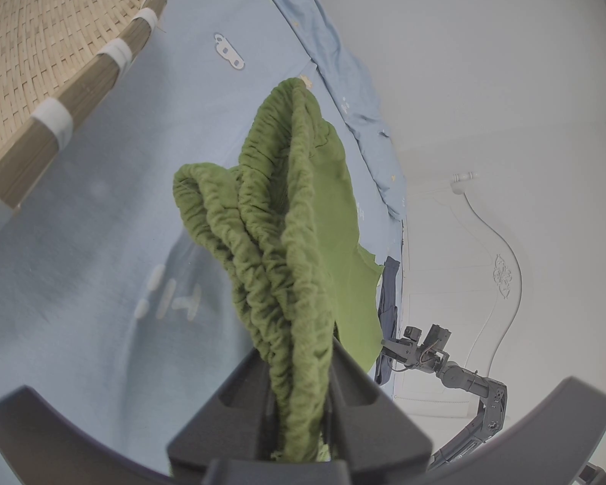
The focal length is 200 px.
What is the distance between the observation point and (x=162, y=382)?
9.4cm

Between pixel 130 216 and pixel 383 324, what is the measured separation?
65.4 cm

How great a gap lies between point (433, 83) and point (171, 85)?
169.6cm

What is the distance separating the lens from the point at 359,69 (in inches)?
20.12

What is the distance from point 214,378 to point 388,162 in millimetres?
763

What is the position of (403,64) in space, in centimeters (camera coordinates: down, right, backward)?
(-118.9, 69.9, -94.4)

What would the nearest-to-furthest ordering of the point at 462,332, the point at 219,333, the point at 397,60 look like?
the point at 219,333 → the point at 462,332 → the point at 397,60

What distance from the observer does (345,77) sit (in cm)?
40.1

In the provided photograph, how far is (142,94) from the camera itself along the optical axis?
9.0 centimetres

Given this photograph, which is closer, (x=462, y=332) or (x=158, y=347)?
(x=158, y=347)

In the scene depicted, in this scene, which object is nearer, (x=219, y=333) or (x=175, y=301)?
(x=175, y=301)

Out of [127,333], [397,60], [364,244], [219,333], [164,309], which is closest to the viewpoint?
[127,333]

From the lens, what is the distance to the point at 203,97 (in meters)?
0.132

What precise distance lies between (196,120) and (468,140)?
6.410 ft

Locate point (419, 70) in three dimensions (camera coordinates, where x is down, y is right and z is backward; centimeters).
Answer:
(-116.4, 82.1, -94.8)

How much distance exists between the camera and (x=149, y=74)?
90 mm

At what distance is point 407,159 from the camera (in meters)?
1.478

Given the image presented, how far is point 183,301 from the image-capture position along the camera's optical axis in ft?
0.383

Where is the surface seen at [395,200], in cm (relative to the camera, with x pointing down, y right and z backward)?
(-17.4, 39.0, -77.5)

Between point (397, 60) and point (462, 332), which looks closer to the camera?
point (462, 332)

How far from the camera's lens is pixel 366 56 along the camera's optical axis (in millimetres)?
968

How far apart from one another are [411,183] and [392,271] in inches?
35.41

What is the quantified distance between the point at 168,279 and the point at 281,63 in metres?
0.333
